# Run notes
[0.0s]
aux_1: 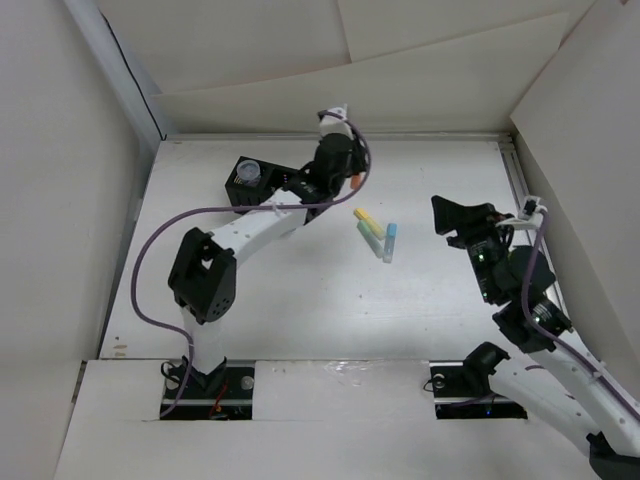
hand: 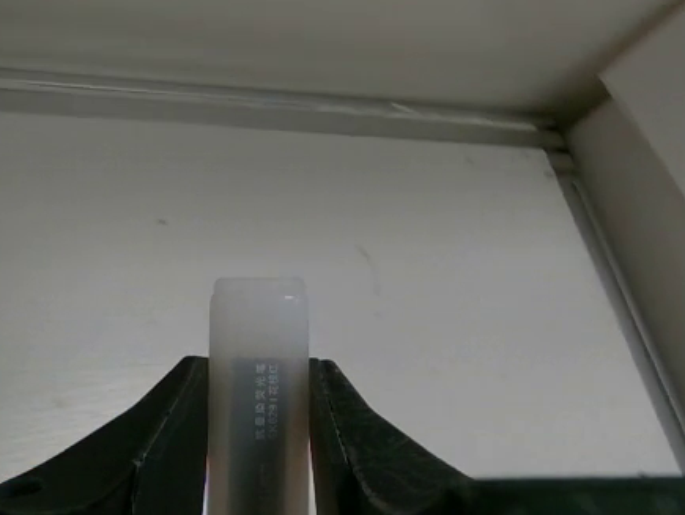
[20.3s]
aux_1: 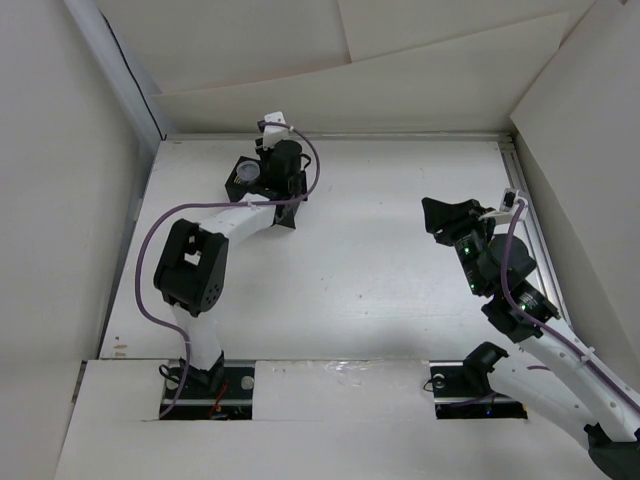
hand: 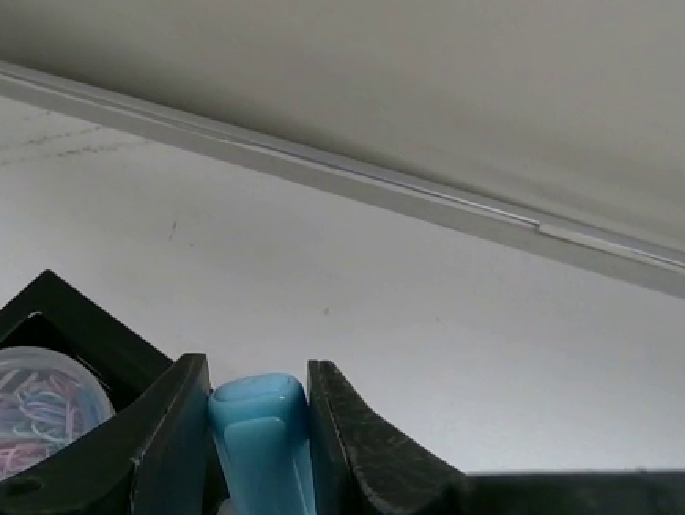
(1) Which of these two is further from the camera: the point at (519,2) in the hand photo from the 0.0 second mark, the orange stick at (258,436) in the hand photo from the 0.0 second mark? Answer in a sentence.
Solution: The point at (519,2) in the hand photo from the 0.0 second mark lies farther out.
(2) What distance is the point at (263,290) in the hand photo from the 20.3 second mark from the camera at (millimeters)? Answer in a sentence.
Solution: That's 376mm.
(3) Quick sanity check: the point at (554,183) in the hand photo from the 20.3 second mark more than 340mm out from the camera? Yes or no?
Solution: Yes.
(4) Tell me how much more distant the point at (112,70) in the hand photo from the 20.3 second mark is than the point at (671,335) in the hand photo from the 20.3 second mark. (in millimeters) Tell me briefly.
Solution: By about 96mm.
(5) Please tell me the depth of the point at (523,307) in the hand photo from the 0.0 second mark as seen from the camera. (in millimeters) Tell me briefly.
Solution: Depth: 557mm.
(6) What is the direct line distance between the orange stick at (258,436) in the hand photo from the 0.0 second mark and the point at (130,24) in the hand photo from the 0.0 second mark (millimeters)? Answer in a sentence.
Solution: The distance is about 391mm.
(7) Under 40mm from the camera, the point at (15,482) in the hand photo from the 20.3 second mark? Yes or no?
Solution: No.
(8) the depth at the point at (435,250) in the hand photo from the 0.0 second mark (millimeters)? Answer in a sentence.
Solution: That's 540mm.
